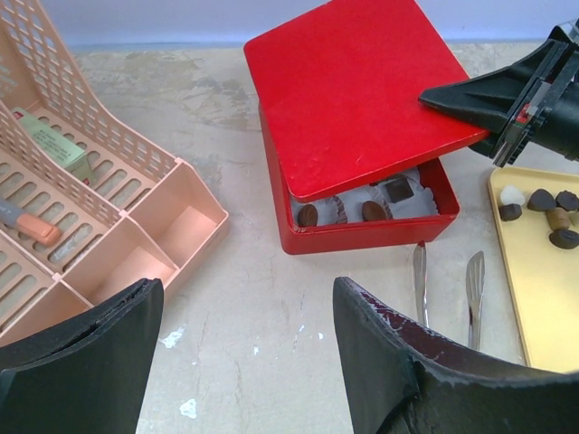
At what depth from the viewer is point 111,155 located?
1.593 feet

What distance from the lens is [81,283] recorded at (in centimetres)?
35.1

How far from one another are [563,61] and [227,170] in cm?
36.2

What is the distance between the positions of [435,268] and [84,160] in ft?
1.42

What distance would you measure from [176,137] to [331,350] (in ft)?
1.11

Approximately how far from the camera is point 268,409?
376 mm

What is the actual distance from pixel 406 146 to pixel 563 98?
127mm

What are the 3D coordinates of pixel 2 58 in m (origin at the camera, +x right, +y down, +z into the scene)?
(-0.325, -0.180, 0.419)

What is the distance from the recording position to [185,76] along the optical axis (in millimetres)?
583

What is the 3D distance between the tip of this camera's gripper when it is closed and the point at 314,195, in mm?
225

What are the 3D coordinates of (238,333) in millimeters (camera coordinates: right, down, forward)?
(-55, 123, 408)

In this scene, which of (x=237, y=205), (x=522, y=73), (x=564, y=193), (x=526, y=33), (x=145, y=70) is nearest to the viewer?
(x=522, y=73)

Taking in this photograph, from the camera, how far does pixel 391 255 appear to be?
18.90 inches

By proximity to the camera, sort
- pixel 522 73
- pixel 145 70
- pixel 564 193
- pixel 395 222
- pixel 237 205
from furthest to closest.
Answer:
pixel 145 70 → pixel 564 193 → pixel 237 205 → pixel 395 222 → pixel 522 73

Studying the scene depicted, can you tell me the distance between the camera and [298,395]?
38.6cm

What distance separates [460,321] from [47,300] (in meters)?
0.42

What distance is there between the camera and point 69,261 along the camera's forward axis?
41.3 centimetres

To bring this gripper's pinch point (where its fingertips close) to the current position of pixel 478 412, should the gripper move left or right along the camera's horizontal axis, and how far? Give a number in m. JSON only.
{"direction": "right", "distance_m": 0.041}

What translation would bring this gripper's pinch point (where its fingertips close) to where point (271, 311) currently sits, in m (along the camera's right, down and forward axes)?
(-0.003, 0.077, 0.277)

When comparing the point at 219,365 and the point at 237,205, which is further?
the point at 237,205

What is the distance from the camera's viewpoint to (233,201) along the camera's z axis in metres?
0.49

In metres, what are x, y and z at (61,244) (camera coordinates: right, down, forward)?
(-0.258, 0.031, 0.422)

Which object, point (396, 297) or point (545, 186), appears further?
point (545, 186)

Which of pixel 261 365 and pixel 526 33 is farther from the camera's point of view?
pixel 526 33

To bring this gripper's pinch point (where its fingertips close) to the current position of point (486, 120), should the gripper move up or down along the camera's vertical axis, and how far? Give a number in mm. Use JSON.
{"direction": "up", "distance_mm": 110}

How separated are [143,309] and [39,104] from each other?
0.51 meters

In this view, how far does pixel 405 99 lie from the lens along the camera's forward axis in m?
0.38
